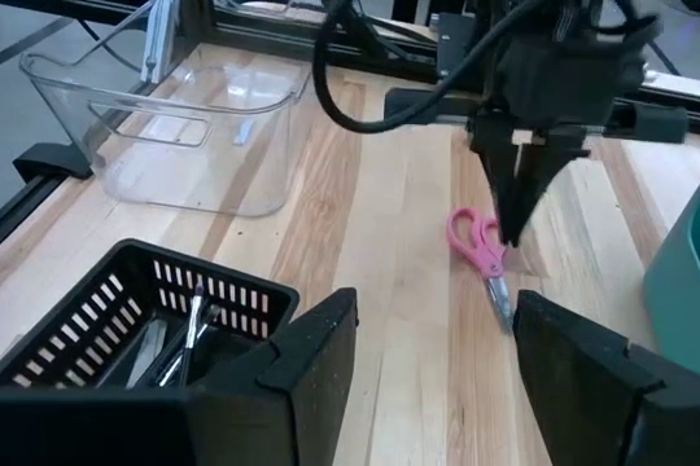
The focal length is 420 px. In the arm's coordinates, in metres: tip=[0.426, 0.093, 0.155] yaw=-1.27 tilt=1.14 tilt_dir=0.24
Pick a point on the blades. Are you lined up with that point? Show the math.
Blades: pixel (501, 298)
Spot straight below the gripper: below the image
Error right in the image ≈ 0.094 m
Error up in the image ≈ 0.130 m
Image right, in the arm's axes = (cos(yaw), sin(yaw)) = (cos(-1.27), sin(-1.27)) = (0.296, -0.955)
Image up, in the arm's axes = (-sin(yaw), cos(yaw)) = (0.955, 0.296)
Move = error right × image right + error up × image up = 0.094 × (0.296, -0.955) + 0.130 × (0.955, 0.296) = (0.152, -0.051) m
New position = tip + move = (0.426, 0.093) + (0.152, -0.051) = (0.578, 0.042) m
Distance to move = √(0.152² + (-0.051)²) = 0.160 m
Lined up (within 0.02 m)? 0.160 ≥ 0.02, so no
